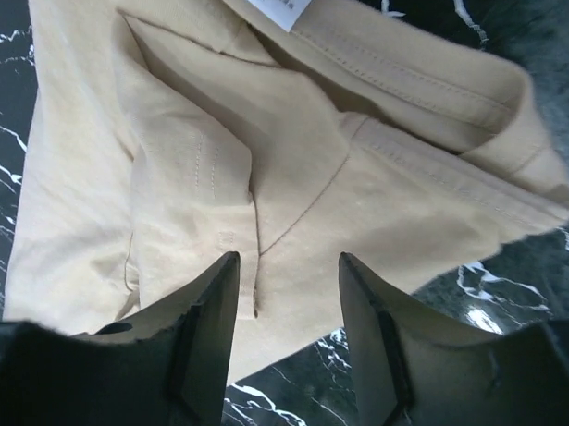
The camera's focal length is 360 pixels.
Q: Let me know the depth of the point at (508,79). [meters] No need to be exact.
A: 0.12 meters or so.
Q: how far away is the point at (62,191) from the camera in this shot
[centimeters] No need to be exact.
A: Its depth is about 25 centimeters.
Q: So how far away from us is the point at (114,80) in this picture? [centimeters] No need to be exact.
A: Roughly 18 centimeters from the viewpoint.
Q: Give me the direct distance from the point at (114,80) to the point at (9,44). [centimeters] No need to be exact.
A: approx 8 centimeters
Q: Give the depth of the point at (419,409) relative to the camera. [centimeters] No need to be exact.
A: The depth is 6 centimeters.
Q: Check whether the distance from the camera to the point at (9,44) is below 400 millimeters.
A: Yes.
